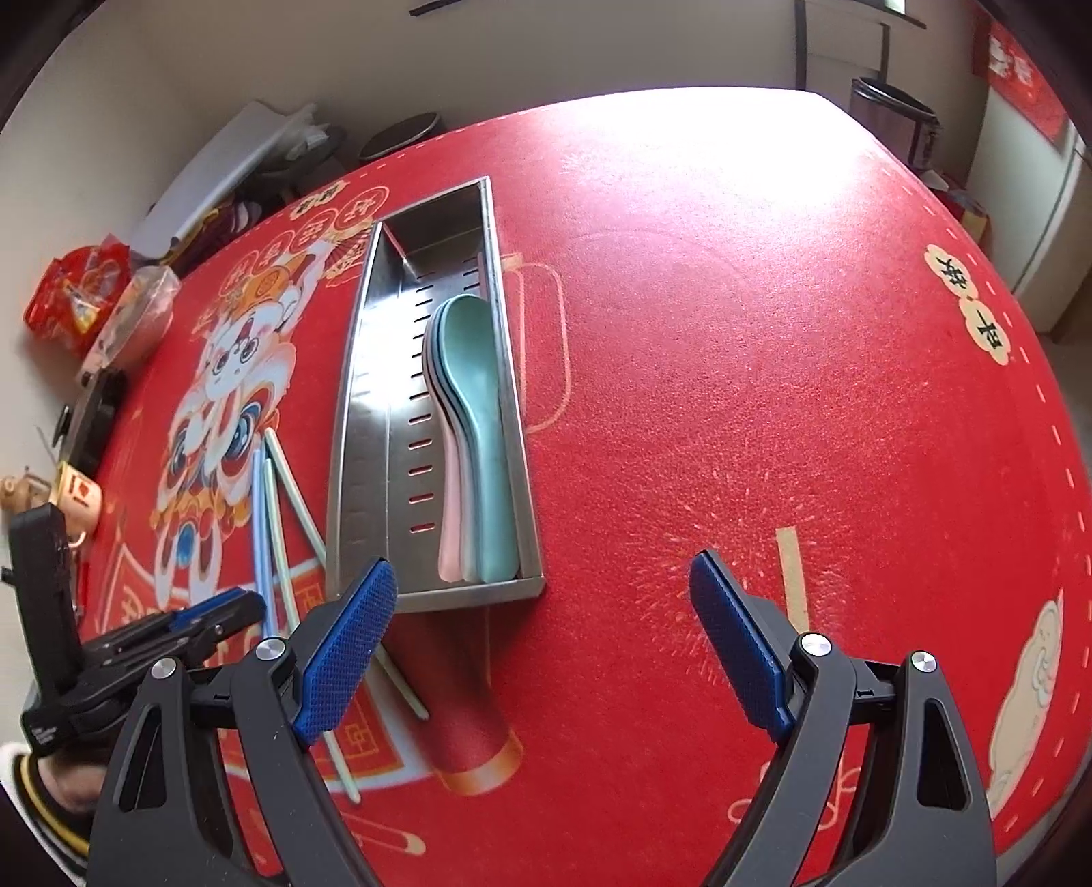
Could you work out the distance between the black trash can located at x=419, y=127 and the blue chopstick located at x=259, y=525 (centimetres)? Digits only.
106.6
